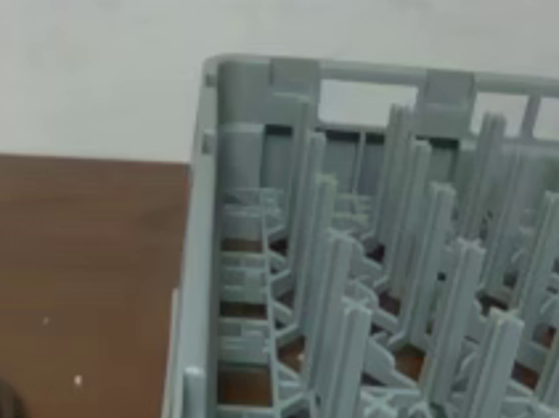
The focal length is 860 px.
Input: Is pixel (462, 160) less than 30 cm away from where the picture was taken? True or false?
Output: False.
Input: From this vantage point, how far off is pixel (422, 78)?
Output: 50.8 cm.
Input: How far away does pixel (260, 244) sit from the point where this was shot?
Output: 48.7 cm.
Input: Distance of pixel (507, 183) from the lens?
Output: 48.3 cm.
